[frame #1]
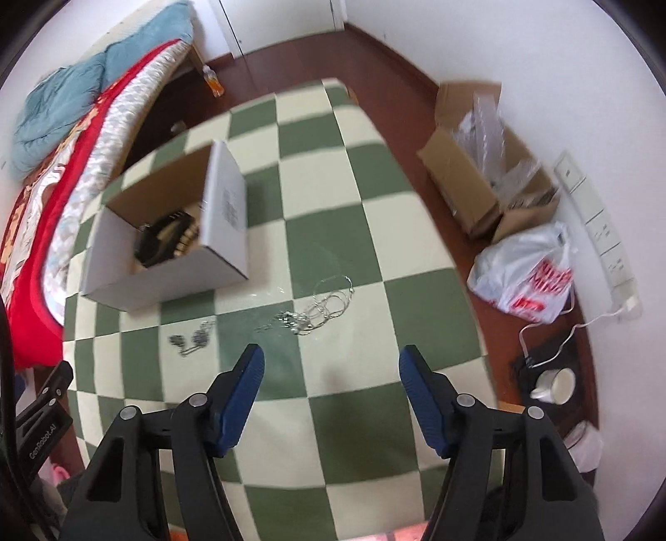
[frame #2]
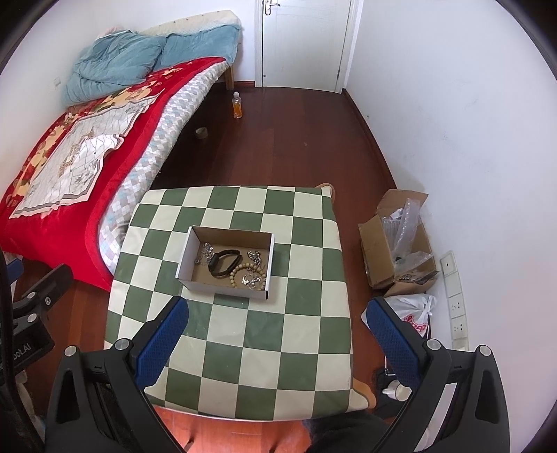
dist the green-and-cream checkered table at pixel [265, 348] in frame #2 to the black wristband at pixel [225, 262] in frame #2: 198 millimeters
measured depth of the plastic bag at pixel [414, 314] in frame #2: 614 millimeters
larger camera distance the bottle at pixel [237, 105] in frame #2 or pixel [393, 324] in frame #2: the bottle at pixel [237, 105] in frame #2
